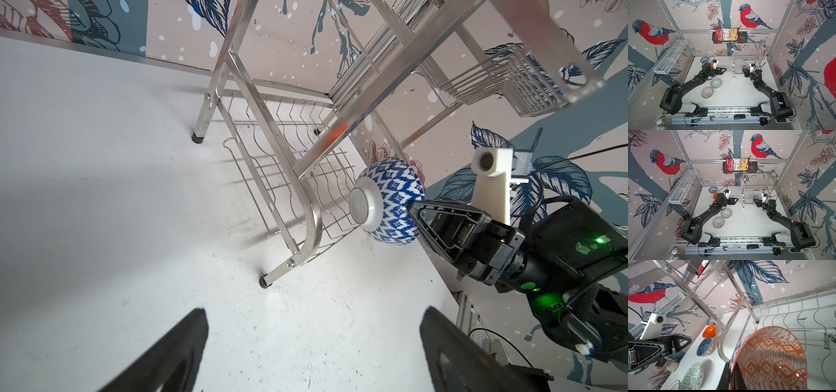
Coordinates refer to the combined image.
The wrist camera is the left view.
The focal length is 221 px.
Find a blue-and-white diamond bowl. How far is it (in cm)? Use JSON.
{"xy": [390, 199], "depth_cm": 26.2}
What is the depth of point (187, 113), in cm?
35.8
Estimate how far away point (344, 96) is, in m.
0.789
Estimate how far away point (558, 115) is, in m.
0.476
